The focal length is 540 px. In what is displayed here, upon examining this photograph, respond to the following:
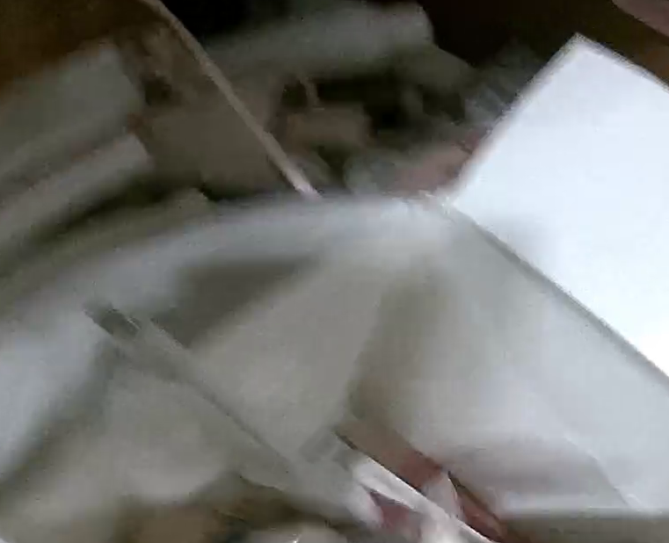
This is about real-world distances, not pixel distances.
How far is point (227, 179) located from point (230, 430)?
15.9cm

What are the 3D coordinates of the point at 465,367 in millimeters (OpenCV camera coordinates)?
(48, 35, 191)

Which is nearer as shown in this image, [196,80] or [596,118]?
[596,118]

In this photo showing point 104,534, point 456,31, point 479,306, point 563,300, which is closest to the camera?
point 104,534

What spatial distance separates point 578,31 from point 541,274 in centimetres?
33.1

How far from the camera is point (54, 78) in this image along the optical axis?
0.20 m

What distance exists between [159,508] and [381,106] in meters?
0.30

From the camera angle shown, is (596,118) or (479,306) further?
(479,306)

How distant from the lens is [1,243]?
20.9 centimetres

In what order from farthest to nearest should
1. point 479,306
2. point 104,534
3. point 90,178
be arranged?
point 90,178 → point 479,306 → point 104,534

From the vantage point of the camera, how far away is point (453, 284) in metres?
0.17

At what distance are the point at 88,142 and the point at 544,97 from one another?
0.639 feet

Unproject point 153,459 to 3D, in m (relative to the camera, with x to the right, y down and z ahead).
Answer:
(-0.051, 0.048, 0.137)

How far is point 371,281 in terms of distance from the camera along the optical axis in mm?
167

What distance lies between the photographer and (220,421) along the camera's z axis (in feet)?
0.46

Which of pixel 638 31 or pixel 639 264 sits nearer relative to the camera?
pixel 639 264

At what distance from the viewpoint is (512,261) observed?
0.512ft

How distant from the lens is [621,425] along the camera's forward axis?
15.5 cm

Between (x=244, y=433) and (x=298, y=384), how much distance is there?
2.1cm

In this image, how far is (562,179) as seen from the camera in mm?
148

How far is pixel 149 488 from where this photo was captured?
14.0 centimetres

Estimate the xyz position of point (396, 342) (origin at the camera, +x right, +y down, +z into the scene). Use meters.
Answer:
(0.024, 0.027, 0.205)

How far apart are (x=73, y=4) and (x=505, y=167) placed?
231 millimetres
